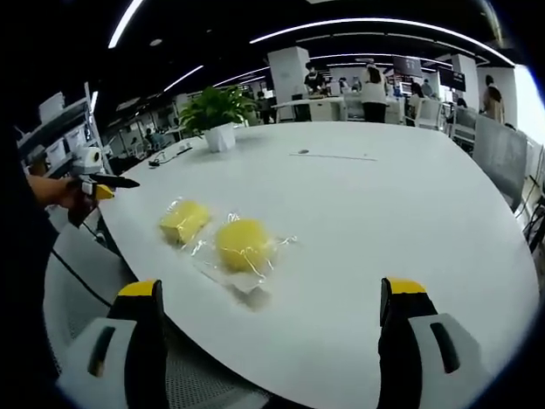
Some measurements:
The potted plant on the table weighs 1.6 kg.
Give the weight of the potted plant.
1.6 kg
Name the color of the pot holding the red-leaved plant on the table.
The leaves are green; the pot is white.
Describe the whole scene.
A large white table with rounded corners stands in a busy open office, with two yellow items in clear plastic wrapping near the gripper and a potted plant further back. People and desks are visible in the background under a dark ceiling with long strip lights. A hand holding a device is at the left edge.
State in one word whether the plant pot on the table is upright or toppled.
Upright
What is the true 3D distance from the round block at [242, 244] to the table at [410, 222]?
27.9 centimeters.
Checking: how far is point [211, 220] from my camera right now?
37.4 centimeters.
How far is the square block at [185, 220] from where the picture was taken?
32.4 centimeters.
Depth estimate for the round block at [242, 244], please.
24.2 centimeters.
